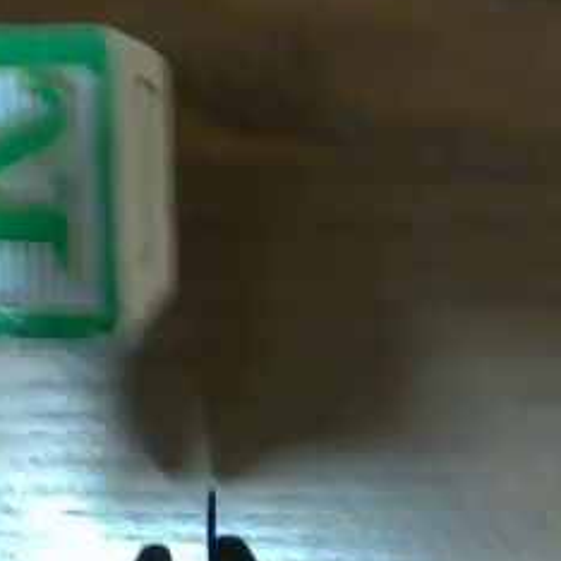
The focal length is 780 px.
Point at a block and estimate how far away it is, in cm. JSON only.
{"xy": [3, 116], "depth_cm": 7.3}
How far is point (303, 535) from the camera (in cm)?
11.2
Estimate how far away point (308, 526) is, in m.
0.111
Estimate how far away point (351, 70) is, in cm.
9.7
